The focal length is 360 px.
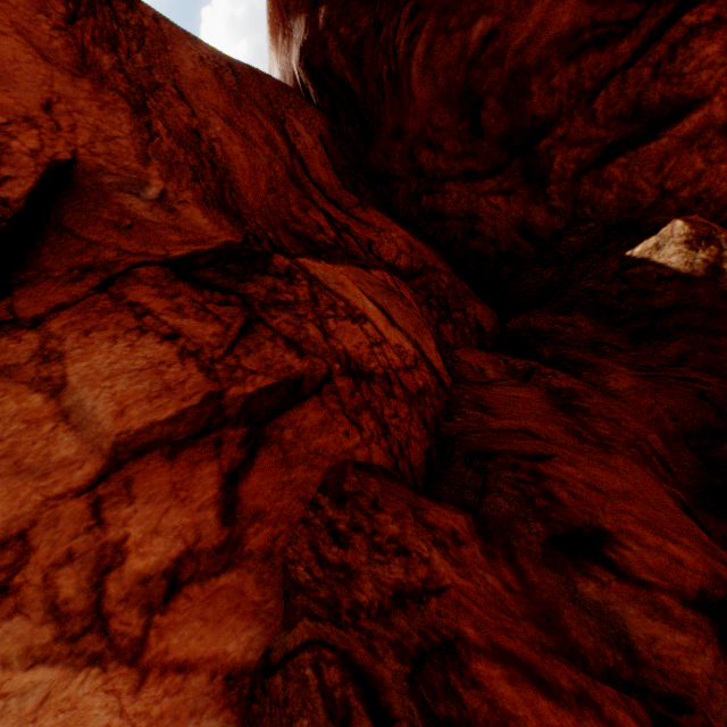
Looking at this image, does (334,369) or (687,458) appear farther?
(687,458)

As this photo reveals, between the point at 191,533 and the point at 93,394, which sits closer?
the point at 191,533

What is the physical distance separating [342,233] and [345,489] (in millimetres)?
5120

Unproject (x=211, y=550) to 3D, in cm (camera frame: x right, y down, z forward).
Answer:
(-109, 134, 261)

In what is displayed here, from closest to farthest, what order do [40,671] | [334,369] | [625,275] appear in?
1. [40,671]
2. [334,369]
3. [625,275]

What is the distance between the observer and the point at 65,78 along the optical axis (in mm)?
5137

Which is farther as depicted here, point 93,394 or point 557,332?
point 557,332

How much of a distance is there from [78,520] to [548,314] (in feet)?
26.1

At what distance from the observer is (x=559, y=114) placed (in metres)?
7.39

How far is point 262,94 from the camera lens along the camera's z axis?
27.3ft

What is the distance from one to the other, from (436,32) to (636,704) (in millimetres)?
10878

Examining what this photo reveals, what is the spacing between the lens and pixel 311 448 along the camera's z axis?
11.1 feet

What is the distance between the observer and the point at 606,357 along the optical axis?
20.2ft

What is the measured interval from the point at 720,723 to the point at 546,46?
382 inches

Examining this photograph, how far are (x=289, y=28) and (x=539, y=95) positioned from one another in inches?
295

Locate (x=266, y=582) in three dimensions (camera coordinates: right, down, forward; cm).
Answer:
(-71, 159, 264)

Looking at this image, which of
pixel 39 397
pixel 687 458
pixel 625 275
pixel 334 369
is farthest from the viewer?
pixel 625 275

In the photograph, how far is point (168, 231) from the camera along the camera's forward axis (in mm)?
4641

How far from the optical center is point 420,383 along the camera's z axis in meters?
5.06

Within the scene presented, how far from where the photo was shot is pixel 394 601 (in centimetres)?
232

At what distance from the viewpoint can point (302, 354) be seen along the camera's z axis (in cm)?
398

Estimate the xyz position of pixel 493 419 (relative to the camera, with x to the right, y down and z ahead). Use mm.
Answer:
(1681, 727, 4699)

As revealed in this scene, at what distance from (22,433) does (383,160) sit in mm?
10154
